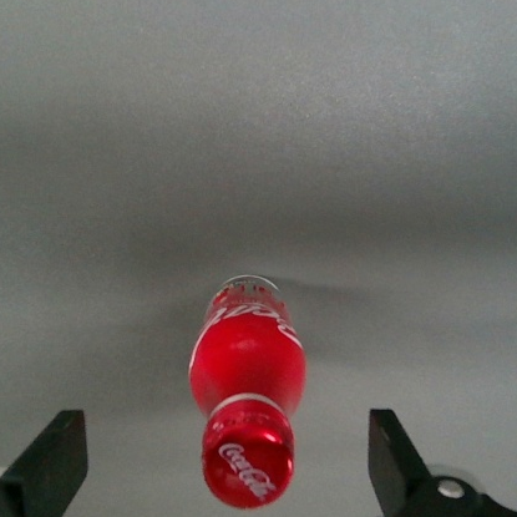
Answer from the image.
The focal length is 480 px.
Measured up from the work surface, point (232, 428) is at 174 mm.
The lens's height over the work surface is 305 mm.
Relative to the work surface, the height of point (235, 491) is 176 mm.
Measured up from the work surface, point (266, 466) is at 176 mm.
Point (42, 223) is 0 mm above the work surface.
